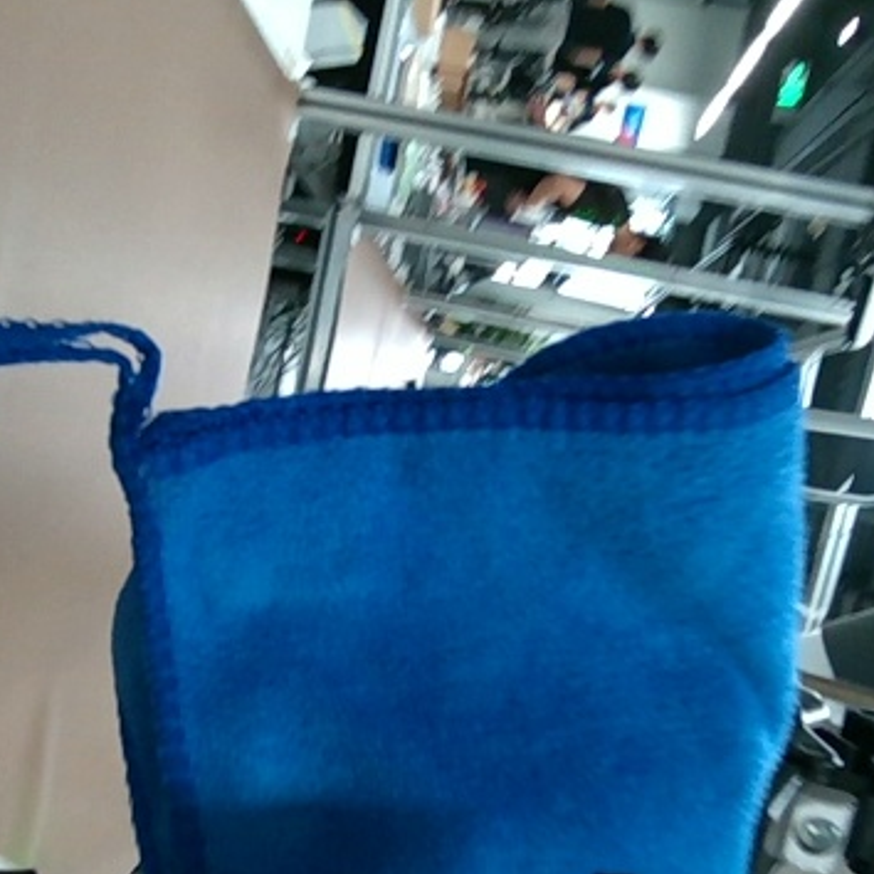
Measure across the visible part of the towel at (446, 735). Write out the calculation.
Real size ≈ 11.5 cm
Edge pixels: (125, 740), (784, 730)
Apparent size = √((784 − 125)² + (740 − 730)²) = 659 px
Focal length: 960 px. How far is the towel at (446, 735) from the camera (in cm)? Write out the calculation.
Distance = focal length × real size ÷ apparent size = 960 × 11.5 ÷ 659 = 16.8 cm
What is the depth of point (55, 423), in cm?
88.0
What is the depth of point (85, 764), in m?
1.145
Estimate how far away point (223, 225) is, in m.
1.226
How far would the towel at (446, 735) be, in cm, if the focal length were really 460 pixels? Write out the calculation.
Distance = focal length × real size ÷ apparent size = 460 × 11.5 ÷ 659 = 8.0 cm
